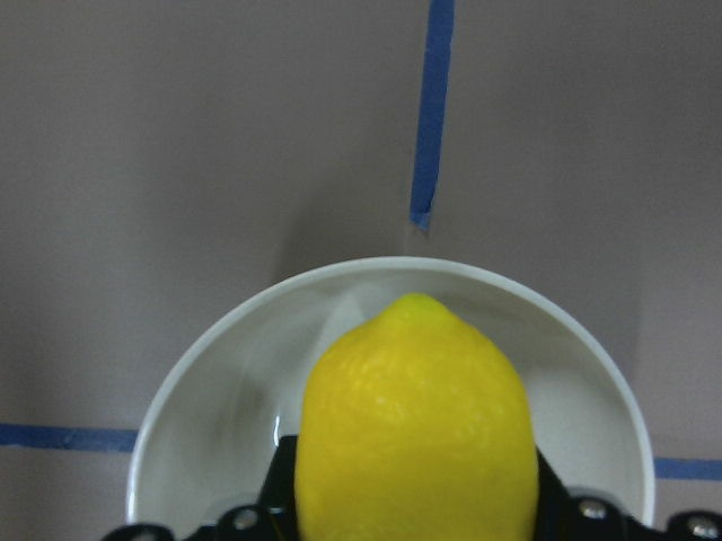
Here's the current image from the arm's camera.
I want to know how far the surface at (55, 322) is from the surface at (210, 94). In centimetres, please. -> 11.2 centimetres
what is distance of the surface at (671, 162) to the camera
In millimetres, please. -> 208 millimetres
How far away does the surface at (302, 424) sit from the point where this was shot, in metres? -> 0.135 metres
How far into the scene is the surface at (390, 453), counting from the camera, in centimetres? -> 11.3 centimetres
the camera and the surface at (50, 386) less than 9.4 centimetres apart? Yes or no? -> no
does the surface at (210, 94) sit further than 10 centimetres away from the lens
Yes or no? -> yes
